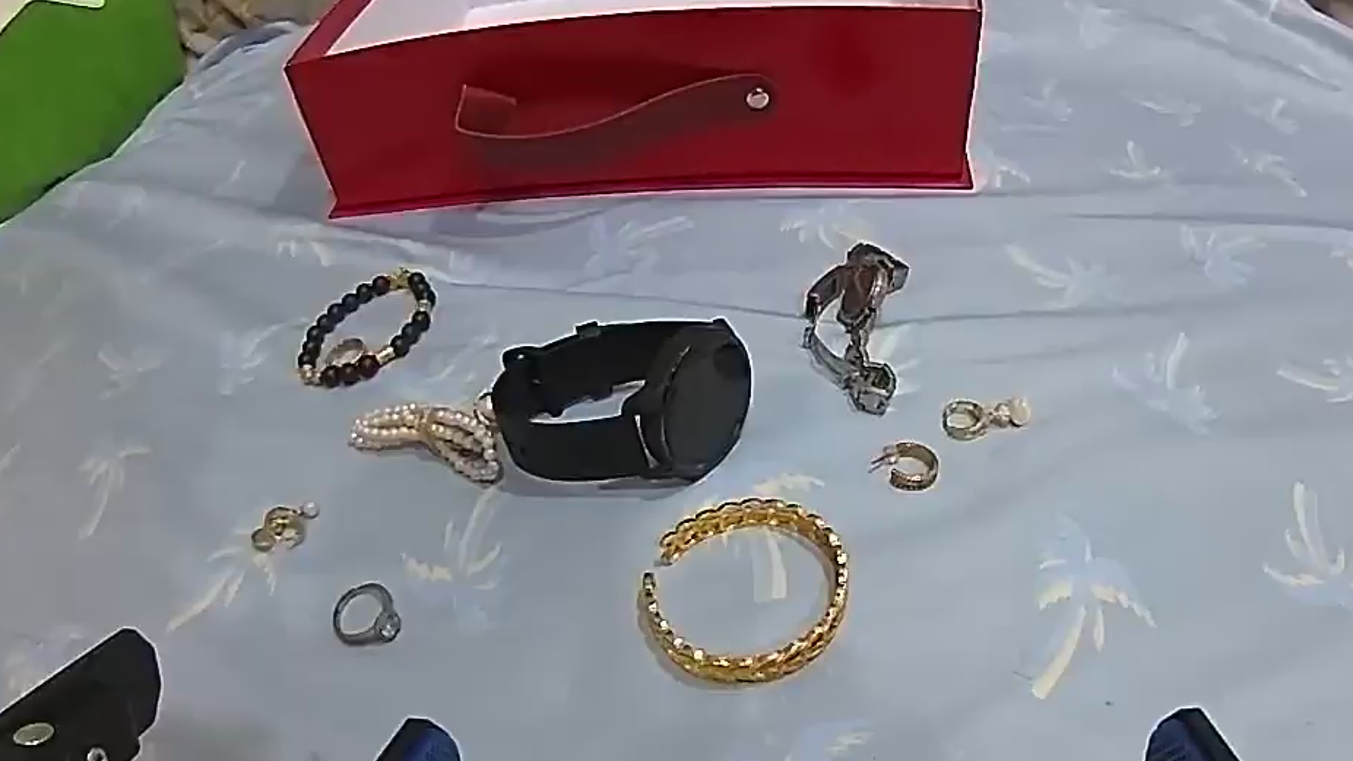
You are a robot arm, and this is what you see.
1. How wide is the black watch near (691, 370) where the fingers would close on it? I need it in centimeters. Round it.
around 8 centimeters
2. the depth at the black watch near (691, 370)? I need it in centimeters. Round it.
around 26 centimeters
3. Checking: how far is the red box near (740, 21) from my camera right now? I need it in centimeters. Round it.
around 34 centimeters
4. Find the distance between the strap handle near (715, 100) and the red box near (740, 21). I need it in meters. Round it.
around 0.04 meters
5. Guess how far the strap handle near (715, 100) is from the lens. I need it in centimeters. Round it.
around 37 centimeters
